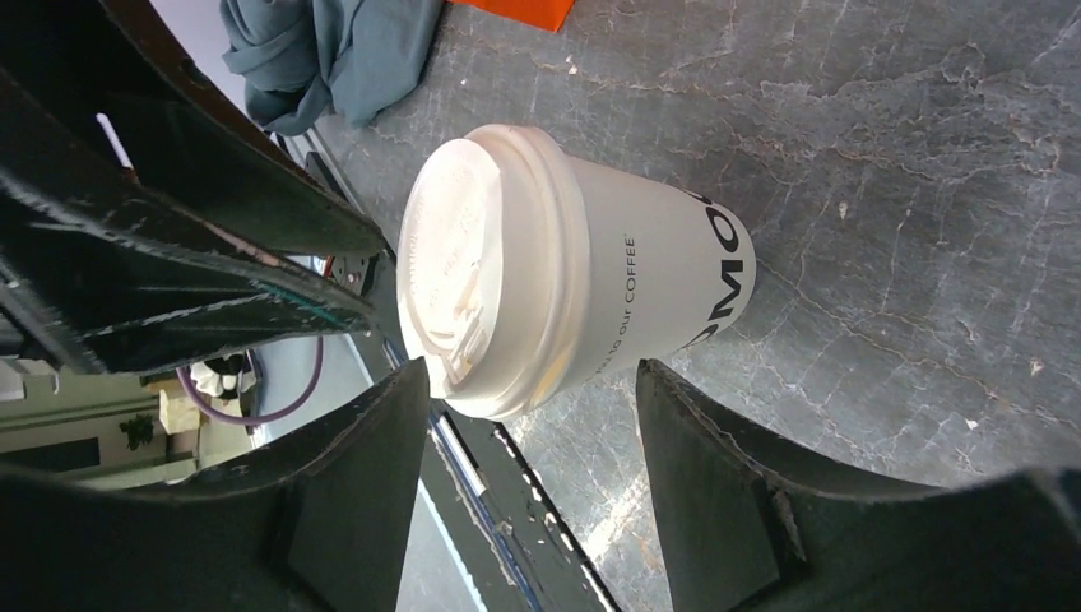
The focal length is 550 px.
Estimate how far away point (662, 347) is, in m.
0.190
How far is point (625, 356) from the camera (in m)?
0.174
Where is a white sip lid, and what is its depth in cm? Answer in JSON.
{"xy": [490, 277], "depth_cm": 14.2}
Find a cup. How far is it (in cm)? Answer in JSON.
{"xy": [575, 267], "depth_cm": 14.3}
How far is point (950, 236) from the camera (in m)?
0.171
